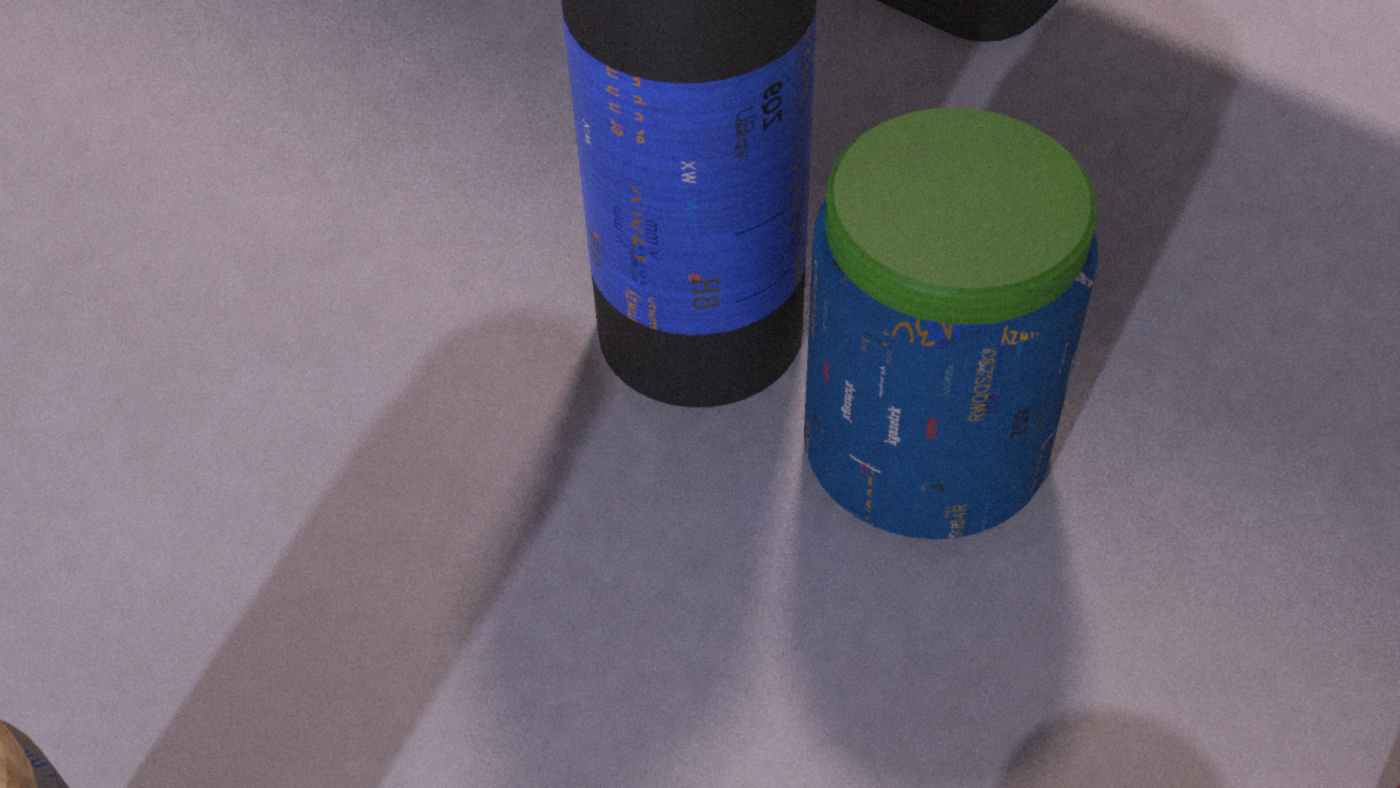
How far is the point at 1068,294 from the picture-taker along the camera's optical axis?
0.469 metres

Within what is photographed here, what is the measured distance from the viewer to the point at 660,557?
1.780 ft

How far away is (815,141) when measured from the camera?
66.6cm

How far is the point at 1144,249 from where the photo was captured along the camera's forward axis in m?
0.624

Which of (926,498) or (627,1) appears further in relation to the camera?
(926,498)

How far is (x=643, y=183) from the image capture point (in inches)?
19.64

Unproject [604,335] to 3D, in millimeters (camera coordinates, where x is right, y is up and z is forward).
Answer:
(-34, 21, 583)

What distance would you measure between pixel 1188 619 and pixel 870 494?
0.109m

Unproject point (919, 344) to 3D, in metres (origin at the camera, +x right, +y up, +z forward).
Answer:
(0.062, 0.014, 0.463)

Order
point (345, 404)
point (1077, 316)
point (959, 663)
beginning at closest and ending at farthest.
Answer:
point (1077, 316)
point (959, 663)
point (345, 404)

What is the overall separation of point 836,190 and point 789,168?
0.131ft

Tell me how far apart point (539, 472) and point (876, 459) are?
12.3 cm

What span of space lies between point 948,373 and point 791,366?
12.8 centimetres

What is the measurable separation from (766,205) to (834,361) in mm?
56

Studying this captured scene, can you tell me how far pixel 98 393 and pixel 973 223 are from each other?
326 millimetres

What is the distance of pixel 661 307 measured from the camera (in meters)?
0.542

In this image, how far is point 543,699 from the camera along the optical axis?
511 mm

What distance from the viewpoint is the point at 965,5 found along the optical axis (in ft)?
2.303

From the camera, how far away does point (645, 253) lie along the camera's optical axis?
524 mm

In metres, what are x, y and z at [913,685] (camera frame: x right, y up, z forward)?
(0.067, -0.091, 0.511)

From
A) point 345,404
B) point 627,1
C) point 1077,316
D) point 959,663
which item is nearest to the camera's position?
point 627,1

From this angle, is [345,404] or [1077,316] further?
[345,404]
